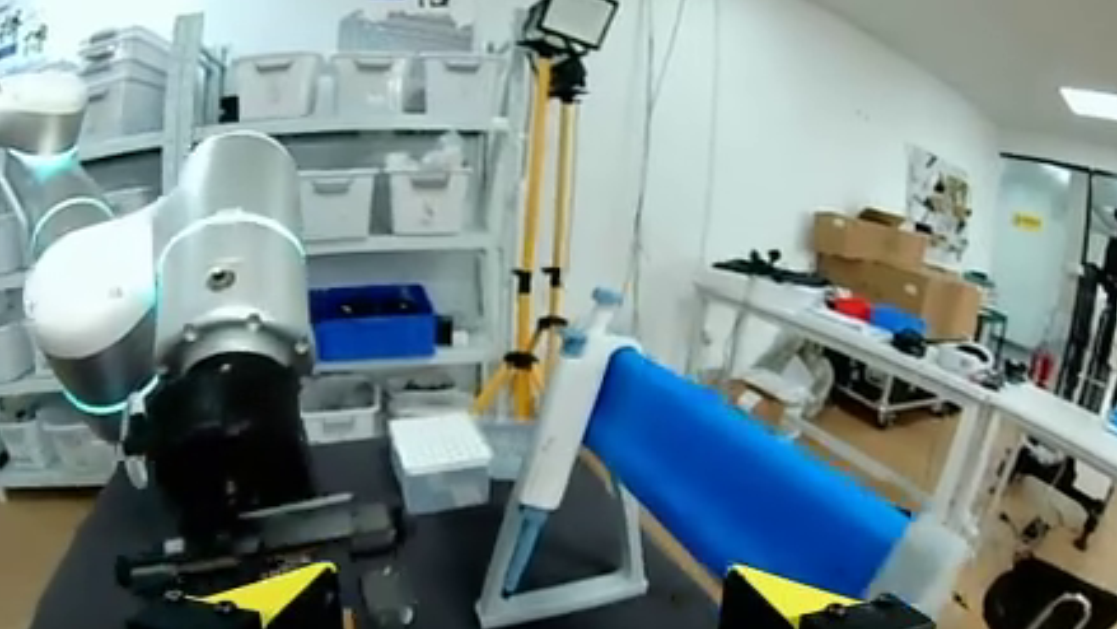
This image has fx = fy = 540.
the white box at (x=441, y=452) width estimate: 0.11 m.
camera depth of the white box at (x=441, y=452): 0.61 m.
